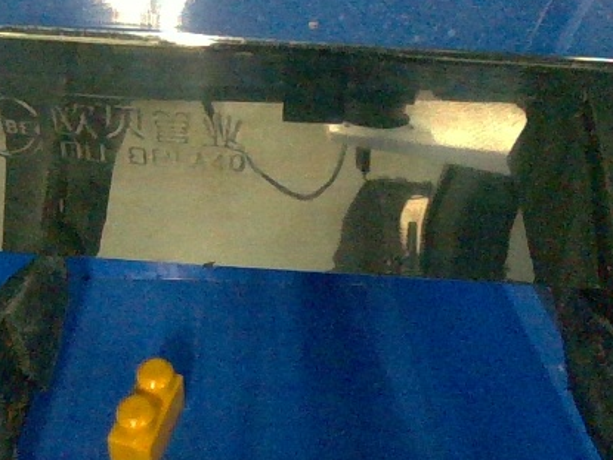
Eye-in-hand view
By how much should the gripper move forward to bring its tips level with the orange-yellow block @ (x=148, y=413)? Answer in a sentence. The along-axis distance from the fingertips to the orange-yellow block @ (x=148, y=413) works out to 19.4cm.
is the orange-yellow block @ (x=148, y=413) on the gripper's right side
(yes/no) no
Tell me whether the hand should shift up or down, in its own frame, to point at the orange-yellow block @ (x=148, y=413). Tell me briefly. Shift down.
